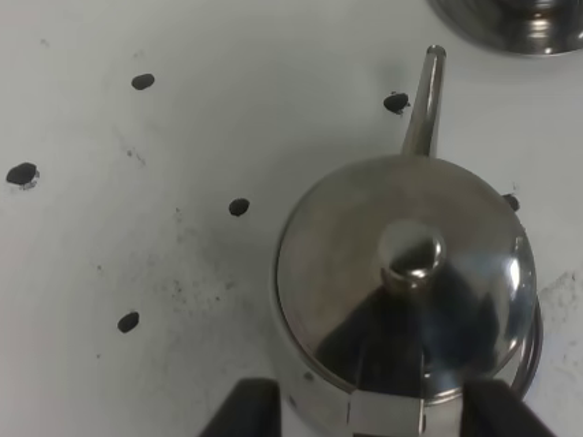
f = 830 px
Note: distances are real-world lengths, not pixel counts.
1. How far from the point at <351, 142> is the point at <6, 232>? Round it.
16 cm
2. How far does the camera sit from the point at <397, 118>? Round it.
37 cm
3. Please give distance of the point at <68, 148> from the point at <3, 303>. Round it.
8 cm
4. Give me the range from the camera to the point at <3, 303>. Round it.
37 cm
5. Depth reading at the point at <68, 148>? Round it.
39 cm
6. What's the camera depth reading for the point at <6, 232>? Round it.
39 cm
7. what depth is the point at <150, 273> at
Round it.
37 cm
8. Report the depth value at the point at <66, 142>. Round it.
40 cm
